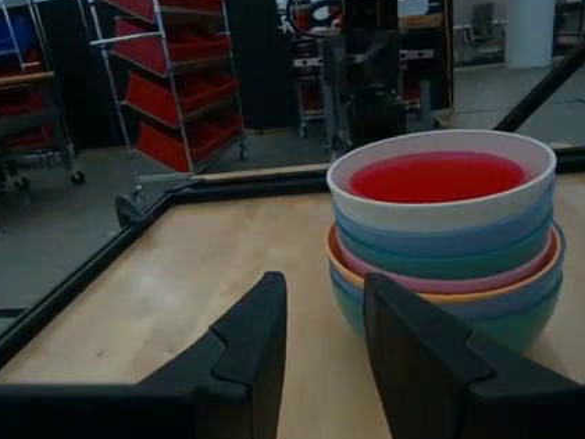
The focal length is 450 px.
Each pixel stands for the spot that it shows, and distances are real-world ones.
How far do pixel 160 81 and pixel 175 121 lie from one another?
0.953ft

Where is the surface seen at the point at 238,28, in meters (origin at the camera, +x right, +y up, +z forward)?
(-0.486, 1.718, 4.006)

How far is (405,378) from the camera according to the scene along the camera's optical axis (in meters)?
0.08

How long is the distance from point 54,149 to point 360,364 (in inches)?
167.35

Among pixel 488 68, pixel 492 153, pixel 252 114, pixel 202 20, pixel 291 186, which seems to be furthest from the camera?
pixel 488 68

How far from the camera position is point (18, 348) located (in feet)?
1.42

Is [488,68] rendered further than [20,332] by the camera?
Yes

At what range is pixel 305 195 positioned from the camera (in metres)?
0.76

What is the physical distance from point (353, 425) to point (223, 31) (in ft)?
12.53

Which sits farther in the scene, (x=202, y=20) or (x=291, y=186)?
(x=202, y=20)

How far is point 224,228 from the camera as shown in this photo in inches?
26.40

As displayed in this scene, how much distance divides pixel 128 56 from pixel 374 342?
308.3cm

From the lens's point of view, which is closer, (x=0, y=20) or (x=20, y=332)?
(x=20, y=332)

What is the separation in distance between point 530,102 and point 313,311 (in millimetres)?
494

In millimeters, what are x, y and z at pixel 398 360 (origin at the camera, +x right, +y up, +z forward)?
(20, -26, 83)

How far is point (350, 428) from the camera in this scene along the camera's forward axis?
0.30 metres

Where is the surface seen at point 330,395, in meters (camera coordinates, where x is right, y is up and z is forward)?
(0.028, -0.129, 0.332)

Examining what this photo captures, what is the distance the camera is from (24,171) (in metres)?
4.86

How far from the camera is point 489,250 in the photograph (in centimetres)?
26.7

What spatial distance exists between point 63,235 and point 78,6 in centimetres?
275.3

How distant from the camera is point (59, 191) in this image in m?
3.95

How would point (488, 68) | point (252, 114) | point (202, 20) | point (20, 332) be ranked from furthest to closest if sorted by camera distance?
point (488, 68) > point (252, 114) > point (202, 20) > point (20, 332)

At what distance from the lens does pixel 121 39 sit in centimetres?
268.8
